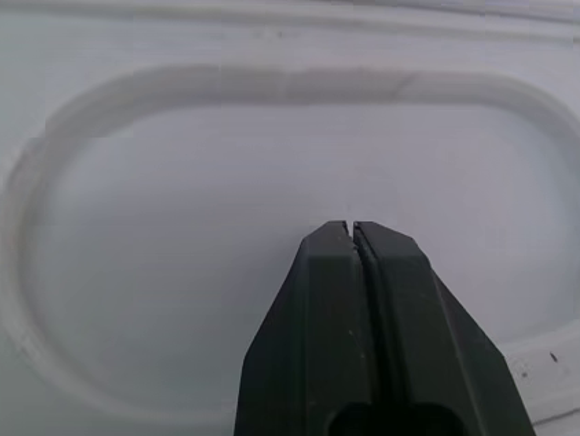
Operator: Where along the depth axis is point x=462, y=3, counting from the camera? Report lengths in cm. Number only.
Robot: 12.4
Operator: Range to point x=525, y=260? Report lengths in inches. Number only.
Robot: 4.6
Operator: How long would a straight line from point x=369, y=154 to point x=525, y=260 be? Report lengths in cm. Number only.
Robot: 4.2
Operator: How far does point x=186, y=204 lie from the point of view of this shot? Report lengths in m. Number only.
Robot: 0.095
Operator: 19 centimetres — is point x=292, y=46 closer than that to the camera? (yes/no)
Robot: yes
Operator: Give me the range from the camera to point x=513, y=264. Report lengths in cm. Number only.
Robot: 11.5
